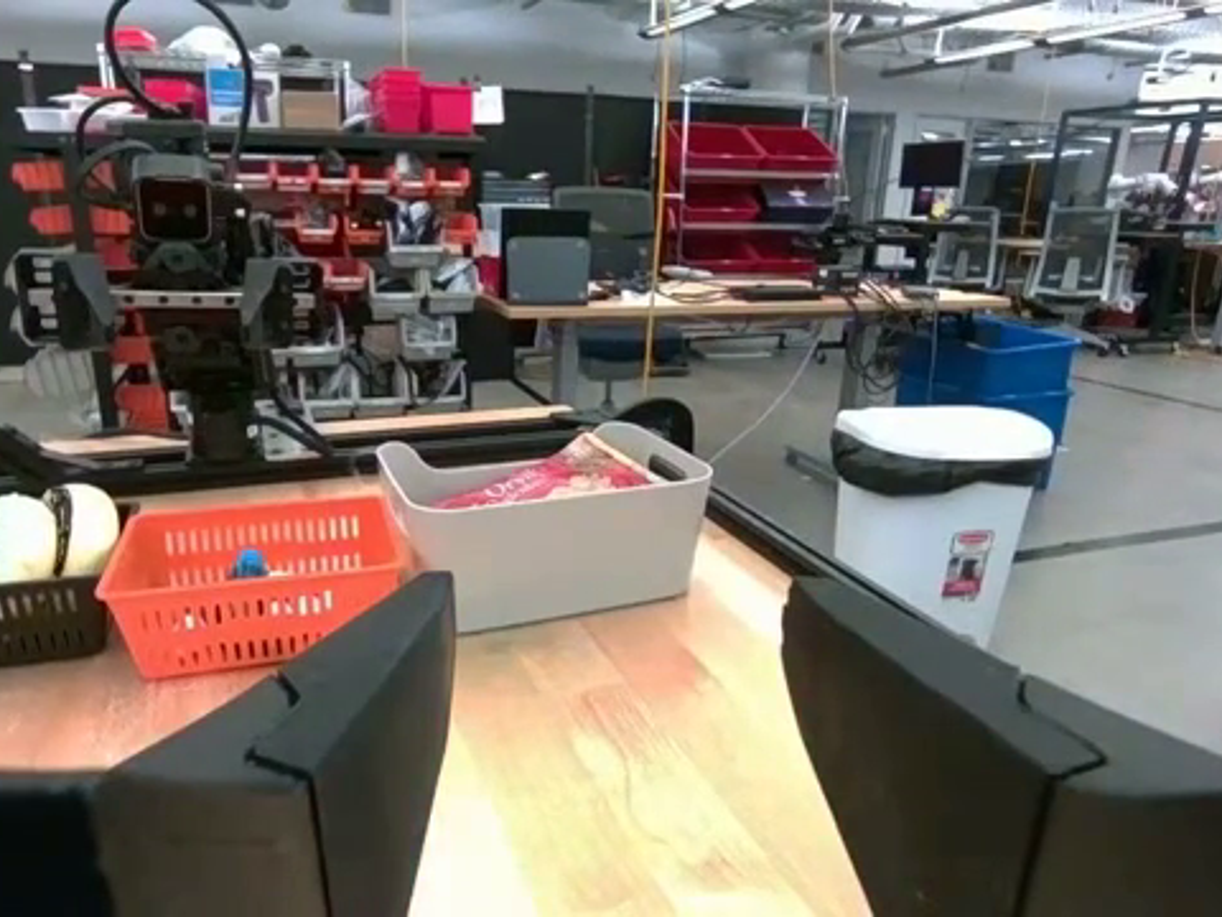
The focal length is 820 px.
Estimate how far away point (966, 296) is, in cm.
279.2
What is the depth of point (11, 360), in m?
3.467
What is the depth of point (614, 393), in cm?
354.1
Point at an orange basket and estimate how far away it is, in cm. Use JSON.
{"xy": [207, 622], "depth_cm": 41.3}
